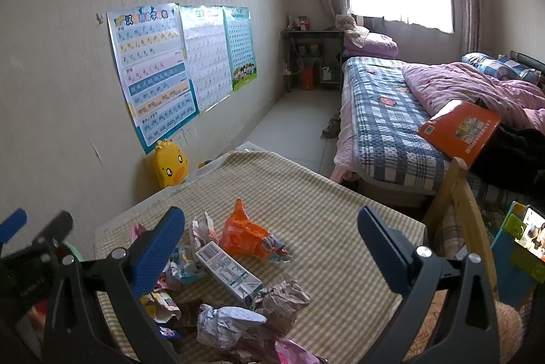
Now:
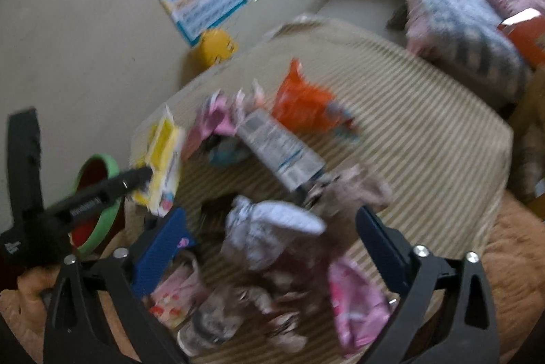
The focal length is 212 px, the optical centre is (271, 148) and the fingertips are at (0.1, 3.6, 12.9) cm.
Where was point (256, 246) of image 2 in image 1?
[224, 332]
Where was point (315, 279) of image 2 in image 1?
[266, 353]
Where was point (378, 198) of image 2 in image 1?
[303, 299]
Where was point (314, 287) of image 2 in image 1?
[266, 359]
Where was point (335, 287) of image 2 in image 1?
[282, 355]
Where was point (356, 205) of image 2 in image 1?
[286, 305]
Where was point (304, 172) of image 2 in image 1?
[248, 287]
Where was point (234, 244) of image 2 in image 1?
[208, 332]
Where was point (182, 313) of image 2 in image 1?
out of view
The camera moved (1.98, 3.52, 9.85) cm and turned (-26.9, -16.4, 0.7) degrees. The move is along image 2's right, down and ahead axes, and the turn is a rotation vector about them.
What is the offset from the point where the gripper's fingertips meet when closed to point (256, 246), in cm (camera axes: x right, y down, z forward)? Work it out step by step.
Match in image 1: (224, 332)
Lens distortion: too large to triangulate
Depth ≈ 14.1 cm
Right of the camera ≈ -1.1 cm
Down from the camera ≈ 7.1 cm
From the fingertips = (right, down, depth) - fingertips = (-1.1, 7.1, 14.1) - (0.1, 3.6, 12.9) = (-1.2, 3.5, 1.2) cm
Would closing now pinch that exact spot? no
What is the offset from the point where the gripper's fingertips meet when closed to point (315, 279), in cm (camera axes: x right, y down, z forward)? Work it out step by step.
Match in image 1: (266, 353)
Lens distortion: too large to triangulate
Depth ≈ 16.9 cm
Right of the camera ≈ 4.2 cm
Down from the camera ≈ 12.4 cm
From the fingertips = (right, down, depth) - fingertips = (4.2, 12.4, 16.9) - (0.1, 3.6, 12.9) = (4.1, 8.8, 4.0) cm
Would closing now pinch that exact spot? no
